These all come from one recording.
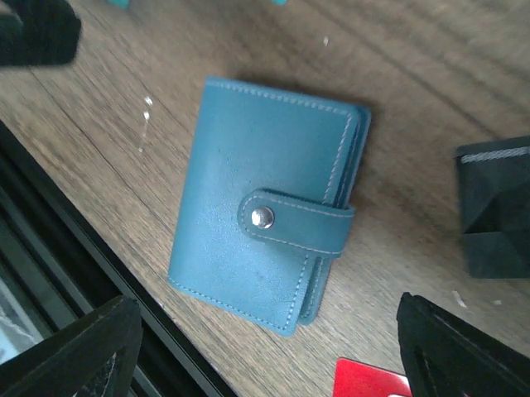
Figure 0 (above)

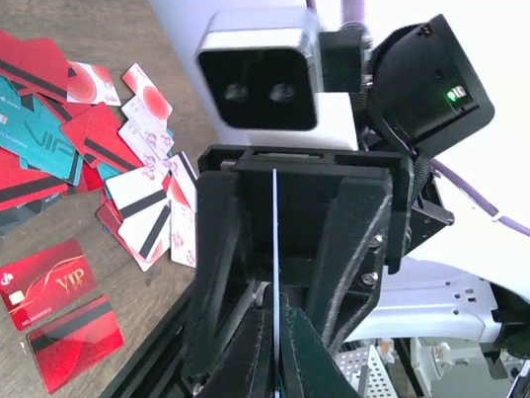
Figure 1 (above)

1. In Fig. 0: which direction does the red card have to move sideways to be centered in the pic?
left
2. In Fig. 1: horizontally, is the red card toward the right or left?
left
